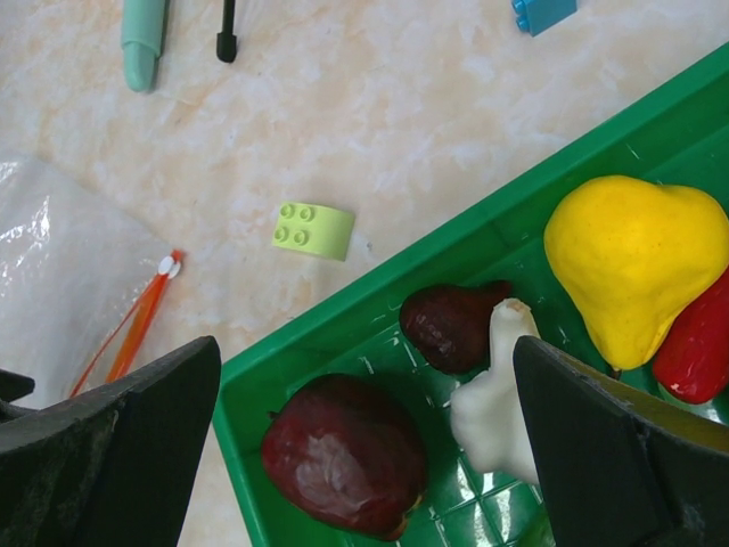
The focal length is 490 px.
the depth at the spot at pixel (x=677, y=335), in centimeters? 21.5
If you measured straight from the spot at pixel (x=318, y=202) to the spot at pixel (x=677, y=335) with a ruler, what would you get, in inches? 9.1
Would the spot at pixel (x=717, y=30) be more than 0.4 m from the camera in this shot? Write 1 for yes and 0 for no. 0
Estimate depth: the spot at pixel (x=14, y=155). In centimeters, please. 52.7
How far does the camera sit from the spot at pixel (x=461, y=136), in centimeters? 31.1
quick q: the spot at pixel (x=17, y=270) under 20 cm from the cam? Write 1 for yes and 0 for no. 0
